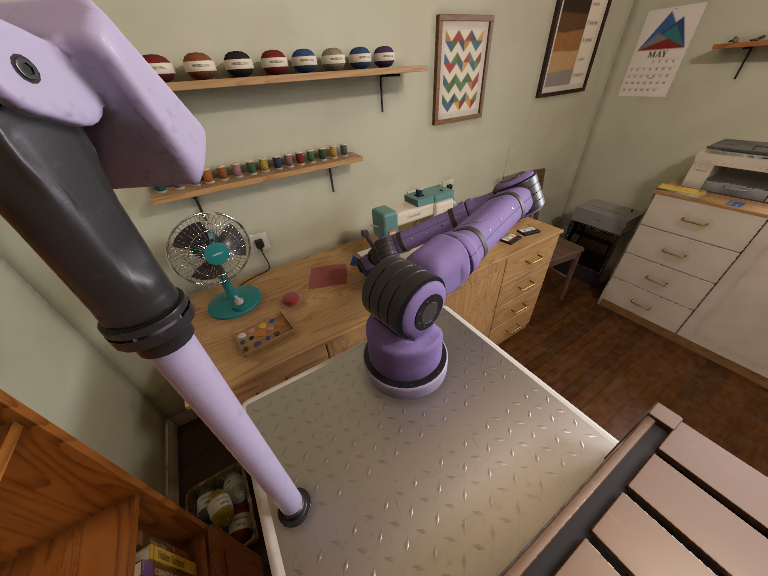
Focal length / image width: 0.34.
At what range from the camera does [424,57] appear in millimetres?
1291

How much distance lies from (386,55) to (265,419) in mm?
1299

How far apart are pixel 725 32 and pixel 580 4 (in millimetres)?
804

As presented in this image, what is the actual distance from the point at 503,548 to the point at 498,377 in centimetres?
28.7

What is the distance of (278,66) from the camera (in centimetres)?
93.7

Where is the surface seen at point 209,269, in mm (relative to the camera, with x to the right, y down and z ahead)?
(-602, -64, 979)

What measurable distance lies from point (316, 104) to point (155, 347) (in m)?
1.249

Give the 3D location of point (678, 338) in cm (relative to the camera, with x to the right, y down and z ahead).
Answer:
(186.4, 32.0, 179.6)

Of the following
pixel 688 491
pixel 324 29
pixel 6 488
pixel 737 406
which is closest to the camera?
pixel 688 491

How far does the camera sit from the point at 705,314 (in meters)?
1.627

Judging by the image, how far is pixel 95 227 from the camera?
0.150m

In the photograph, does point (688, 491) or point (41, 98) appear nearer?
point (41, 98)

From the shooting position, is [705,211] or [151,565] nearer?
[151,565]

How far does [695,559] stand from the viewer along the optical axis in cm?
27.5

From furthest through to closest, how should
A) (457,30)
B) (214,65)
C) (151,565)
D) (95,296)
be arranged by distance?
(457,30), (214,65), (151,565), (95,296)

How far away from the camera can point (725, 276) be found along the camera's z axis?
1504 mm

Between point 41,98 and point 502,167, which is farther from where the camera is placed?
point 502,167

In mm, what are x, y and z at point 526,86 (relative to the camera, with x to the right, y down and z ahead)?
(849, -1200, 1689)

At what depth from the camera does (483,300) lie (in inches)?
56.39

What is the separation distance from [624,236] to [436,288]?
2.325 m

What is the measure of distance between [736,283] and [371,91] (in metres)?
2.079

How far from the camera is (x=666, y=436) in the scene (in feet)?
1.203

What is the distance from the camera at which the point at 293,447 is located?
20.57 inches
